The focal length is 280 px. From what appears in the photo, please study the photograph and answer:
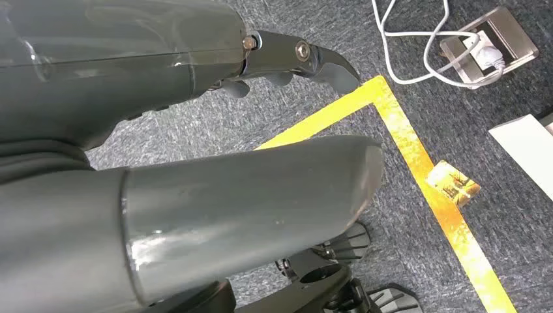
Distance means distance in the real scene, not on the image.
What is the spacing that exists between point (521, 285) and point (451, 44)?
1.566ft

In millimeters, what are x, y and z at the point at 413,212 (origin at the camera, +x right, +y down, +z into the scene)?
(285, 113, 588)

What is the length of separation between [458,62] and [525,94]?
129 millimetres

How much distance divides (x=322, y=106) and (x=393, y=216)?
0.30m

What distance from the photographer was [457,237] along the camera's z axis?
1.817 ft

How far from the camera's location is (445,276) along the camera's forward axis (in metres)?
0.56

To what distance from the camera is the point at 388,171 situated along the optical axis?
61.1cm

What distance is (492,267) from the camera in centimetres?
53.0

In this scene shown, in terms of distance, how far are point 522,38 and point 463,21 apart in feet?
0.34

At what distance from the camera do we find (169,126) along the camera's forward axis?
0.87m

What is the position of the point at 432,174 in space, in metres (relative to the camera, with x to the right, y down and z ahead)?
(0.316, 0.031, 0.571)

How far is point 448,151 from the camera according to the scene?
561 millimetres

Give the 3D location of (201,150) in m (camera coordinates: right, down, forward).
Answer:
(-0.222, -0.024, 0.820)

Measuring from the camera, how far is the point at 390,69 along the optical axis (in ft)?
1.99

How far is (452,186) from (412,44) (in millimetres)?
308

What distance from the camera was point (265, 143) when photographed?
2.429ft

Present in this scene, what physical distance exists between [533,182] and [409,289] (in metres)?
0.31

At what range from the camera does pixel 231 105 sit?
0.78m
